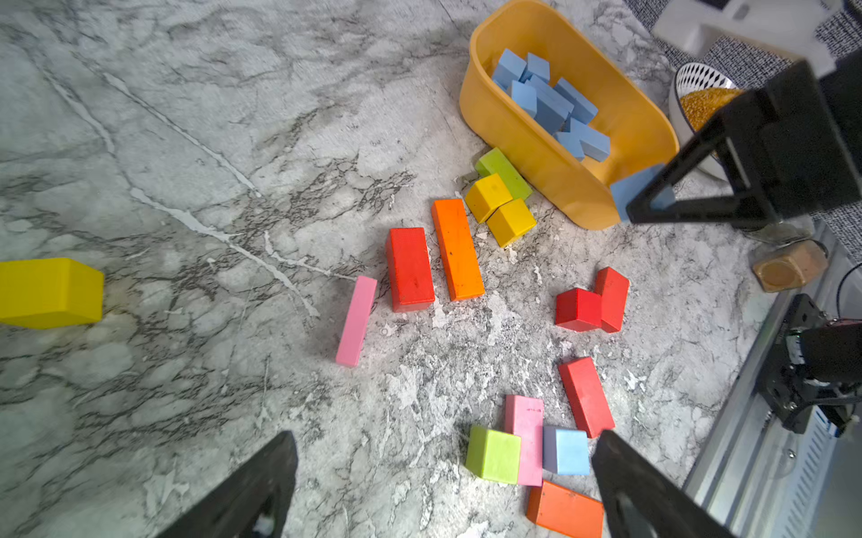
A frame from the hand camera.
Given the location of the yellow bin seen at (525,27), the move that brings the yellow cube seen at (489,193) there in camera terms is 51 mm to the right, 193 mm up and 66 mm forward.
the yellow bin seen at (525,27) is the destination; in depth from the camera, the green brick seen at (495,447) goes farther
Camera depth of the yellow bin seen at (525,27) relative to the blue cube seen at (564,443): farther.
The yellow bin seen at (525,27) is the target; the vertical direction the green brick seen at (495,447) needs to travel in the image is up.
